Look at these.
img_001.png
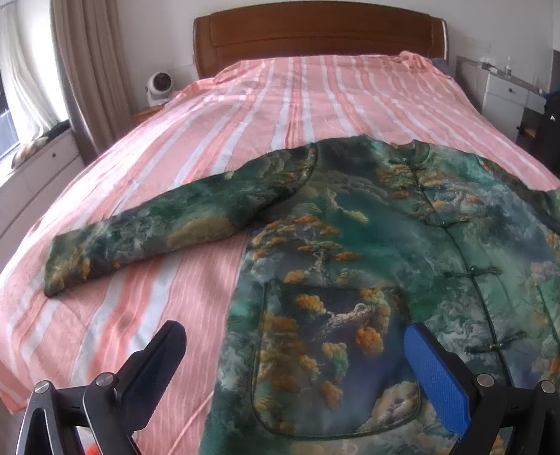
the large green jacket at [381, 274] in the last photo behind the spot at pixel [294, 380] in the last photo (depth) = 8 centimeters
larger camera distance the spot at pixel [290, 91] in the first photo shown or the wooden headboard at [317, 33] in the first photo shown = the wooden headboard at [317, 33] in the first photo shown
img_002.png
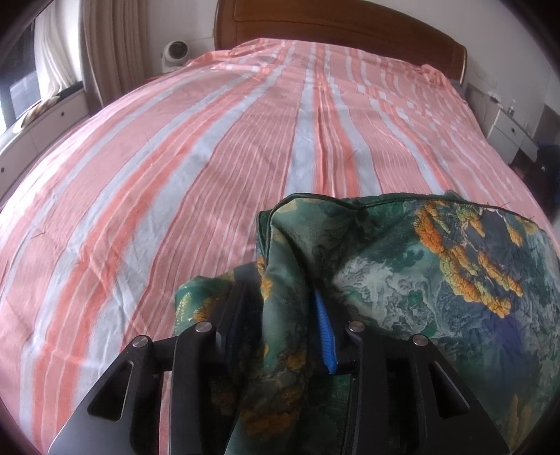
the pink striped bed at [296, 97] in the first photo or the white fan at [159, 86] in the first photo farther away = the white fan
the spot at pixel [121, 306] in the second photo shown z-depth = 11 centimeters
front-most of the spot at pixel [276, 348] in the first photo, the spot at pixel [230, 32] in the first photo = the spot at pixel [276, 348] in the first photo
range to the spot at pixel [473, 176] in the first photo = 42 centimeters
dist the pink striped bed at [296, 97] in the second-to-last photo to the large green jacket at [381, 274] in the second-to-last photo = 100 centimeters
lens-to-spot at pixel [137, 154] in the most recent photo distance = 22 centimeters
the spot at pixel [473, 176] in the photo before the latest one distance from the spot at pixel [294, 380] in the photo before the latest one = 51 centimeters
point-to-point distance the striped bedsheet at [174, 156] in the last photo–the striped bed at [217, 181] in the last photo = 8 centimeters
